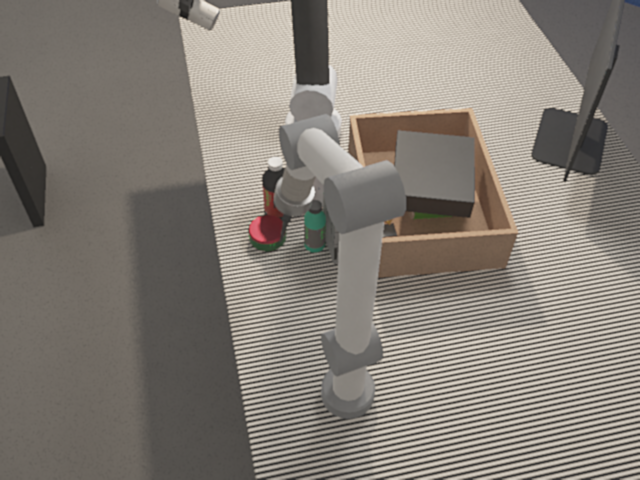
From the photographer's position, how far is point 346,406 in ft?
4.191

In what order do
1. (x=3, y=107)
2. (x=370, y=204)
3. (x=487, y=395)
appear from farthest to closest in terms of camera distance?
(x=3, y=107) > (x=487, y=395) > (x=370, y=204)

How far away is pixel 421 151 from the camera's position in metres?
1.566

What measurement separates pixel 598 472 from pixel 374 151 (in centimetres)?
89.5

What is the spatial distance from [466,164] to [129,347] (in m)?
1.271

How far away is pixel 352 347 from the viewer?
1.142 metres

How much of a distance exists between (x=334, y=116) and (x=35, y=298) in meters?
1.253

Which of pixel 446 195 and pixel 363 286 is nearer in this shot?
pixel 363 286

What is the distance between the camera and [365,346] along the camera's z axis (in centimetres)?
115.5

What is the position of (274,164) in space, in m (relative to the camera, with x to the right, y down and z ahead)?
(-0.098, -0.163, 1.503)

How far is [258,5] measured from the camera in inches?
86.17

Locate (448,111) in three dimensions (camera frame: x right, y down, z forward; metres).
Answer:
(0.310, -0.310, 1.684)

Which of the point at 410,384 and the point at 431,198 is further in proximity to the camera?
the point at 431,198

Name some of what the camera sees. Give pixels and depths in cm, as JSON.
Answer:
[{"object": "can", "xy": [266, 233], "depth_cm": 154.2}, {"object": "monitor", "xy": [563, 121], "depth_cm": 183.3}]

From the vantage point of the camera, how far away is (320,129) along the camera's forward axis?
1.164m

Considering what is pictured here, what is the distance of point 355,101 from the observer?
1892mm

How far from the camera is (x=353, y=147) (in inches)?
64.84

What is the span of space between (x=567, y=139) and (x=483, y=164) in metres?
0.330
